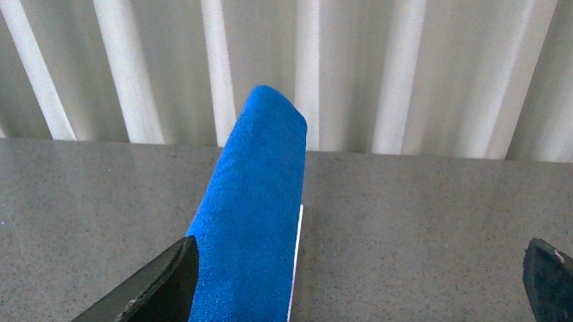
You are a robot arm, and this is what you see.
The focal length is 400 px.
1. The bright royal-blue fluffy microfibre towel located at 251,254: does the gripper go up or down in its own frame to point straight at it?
down
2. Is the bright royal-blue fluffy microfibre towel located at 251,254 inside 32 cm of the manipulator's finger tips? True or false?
true
